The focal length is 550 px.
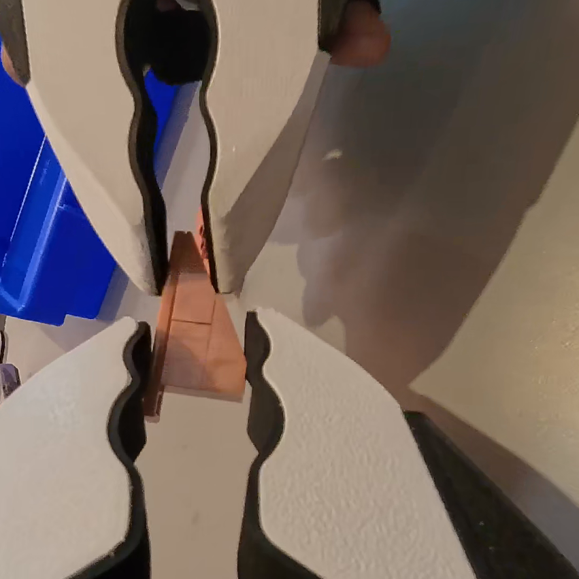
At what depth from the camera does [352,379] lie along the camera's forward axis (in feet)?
0.34

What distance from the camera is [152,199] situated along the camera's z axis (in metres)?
0.13

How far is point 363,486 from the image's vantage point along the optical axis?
8.0 cm

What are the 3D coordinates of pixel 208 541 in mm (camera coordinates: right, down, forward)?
(-32, 96, 194)

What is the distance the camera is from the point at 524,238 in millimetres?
154

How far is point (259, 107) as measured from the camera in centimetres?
12.2

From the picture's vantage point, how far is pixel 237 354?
0.408 ft

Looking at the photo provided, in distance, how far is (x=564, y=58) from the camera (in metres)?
0.17

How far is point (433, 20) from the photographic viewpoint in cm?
20.4

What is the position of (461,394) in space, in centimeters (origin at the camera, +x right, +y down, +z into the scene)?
(4.3, 2.9, 15.0)

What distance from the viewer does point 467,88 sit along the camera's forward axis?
184 millimetres
